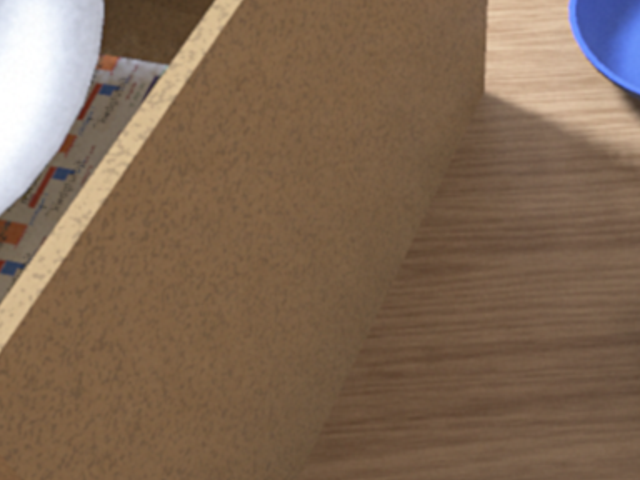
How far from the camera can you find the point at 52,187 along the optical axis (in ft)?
1.576

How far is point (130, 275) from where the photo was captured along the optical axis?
247 mm

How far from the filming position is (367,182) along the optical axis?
391 millimetres

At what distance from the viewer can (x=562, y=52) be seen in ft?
1.763
